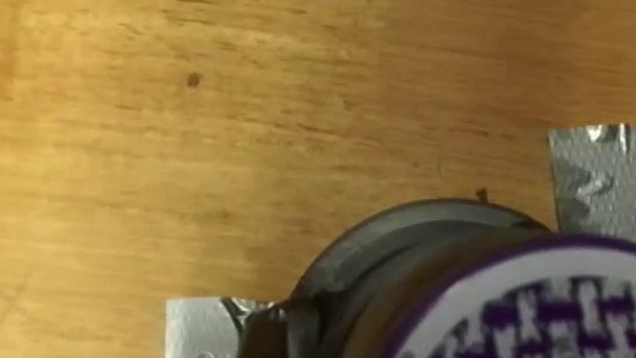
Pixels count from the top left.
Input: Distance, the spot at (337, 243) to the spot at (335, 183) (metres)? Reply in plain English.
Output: I'd say 0.018 m.
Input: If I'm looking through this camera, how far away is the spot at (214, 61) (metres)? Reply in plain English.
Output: Close to 0.269 m.
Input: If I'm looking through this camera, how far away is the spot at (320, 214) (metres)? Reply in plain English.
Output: I'd estimate 0.263 m.
